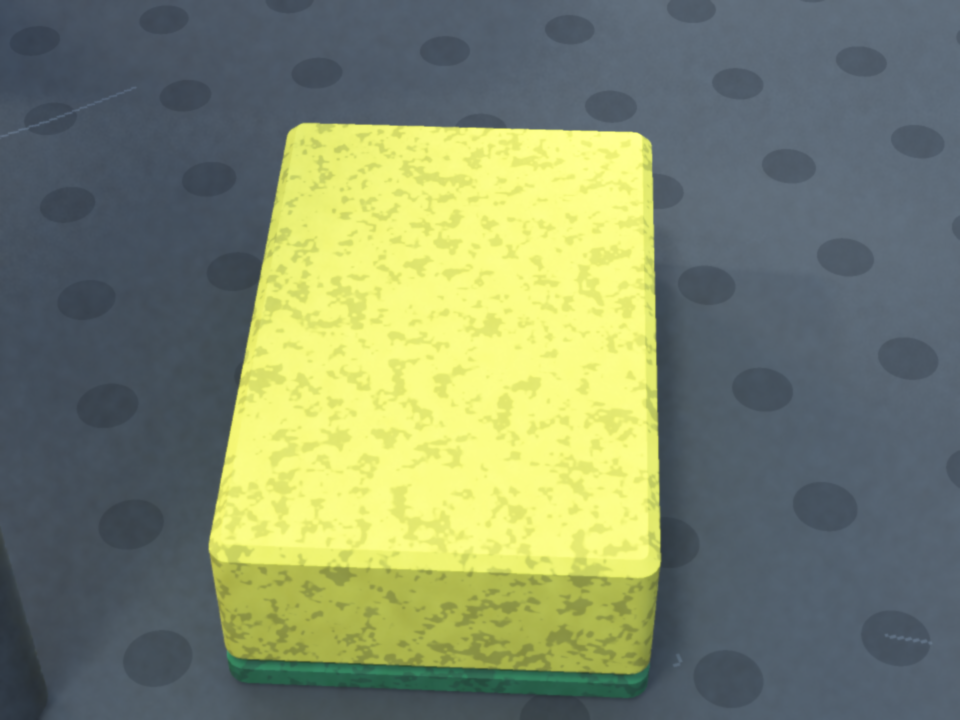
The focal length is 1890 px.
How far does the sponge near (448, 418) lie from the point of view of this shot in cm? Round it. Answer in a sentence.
I'd say 32 centimeters.

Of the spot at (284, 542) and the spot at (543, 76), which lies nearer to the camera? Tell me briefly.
The spot at (284, 542), by the look of it.

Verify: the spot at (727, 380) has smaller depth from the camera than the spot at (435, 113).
yes

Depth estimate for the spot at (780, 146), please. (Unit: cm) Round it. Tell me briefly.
Maybe 42 centimeters.

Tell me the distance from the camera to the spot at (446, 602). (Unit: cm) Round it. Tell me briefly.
Maybe 30 centimeters.

